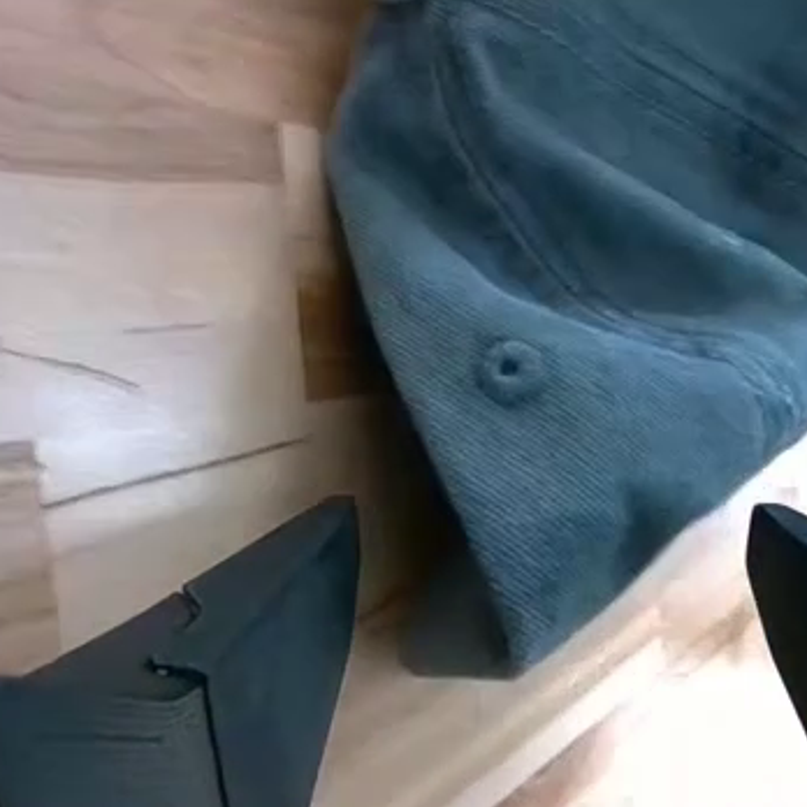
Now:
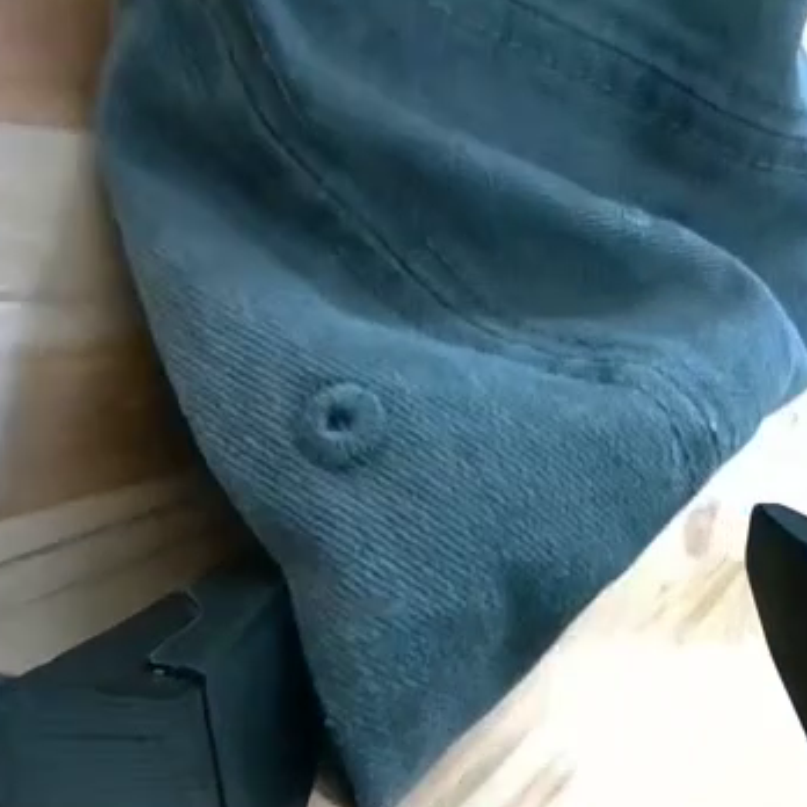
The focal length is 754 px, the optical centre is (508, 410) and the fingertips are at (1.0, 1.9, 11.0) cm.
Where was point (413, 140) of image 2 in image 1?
[567, 163]
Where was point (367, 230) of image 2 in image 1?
[519, 232]
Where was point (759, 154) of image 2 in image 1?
out of view
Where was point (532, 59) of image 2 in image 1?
[652, 108]
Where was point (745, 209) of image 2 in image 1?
out of view
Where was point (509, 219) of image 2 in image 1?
[630, 230]
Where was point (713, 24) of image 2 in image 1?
[797, 87]
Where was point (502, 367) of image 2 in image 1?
[623, 341]
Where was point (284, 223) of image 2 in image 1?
[458, 222]
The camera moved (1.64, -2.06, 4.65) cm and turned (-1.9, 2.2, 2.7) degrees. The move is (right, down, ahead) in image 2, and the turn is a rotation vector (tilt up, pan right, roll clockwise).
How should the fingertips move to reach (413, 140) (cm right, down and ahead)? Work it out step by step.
Match in image 1: (567, 163)
Lens distortion: small
With the camera's turn undone = (567, 163) rotated by (1.9, -2.2, -2.7) degrees = (526, 134)
Parallax in x = 526 − 413 = 113 px
Pixels from centre = 526 − 508 = 18 px
Depth = (focal length × move right − pixels from centre × move ahead) ÷ parallax = (754 × 1.64 − 18 × 4.65) ÷ 113 = (1236.56 − 83.7) ÷ 113 = 1152.86 ÷ 113 = 10.2 cm
Right of the camera = (x − centre x) × depth ÷ focal length = (413 − 508) × 10.2 ÷ 754 = -1.3 cm
Down from the camera = (y − centre y) × depth ÷ focal length = (140 − 410) × 10.2 ÷ 754 = -3.7 cm
From the fingertips = (right, down, depth) − fingertips = (-1.3, -3.7, 10.2) − (1.0, 1.9, 11.0) = (-2.3, -5.6, -0.8) cm
Would closing now pinch that exact spot? no
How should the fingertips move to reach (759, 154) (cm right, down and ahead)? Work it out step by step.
Match in image 1: out of view, so can't triangulate
Depth ≈ 14.4 cm
Right of the camera = (x − centre x) × depth ÷ focal length = (759 − 508) × 14.4 ÷ 754 = 4.8 cm
Down from the camera = (y − centre y) × depth ÷ focal length = (154 − 410) × 14.4 ÷ 754 = -4.9 cm
From the fingertips = (right, down, depth) − fingertips = (4.8, -4.9, 14.4) − (1.0, 1.9, 11.0) = (3.8, -6.8, 3.4) cm
Would closing now pinch that exact spot? no
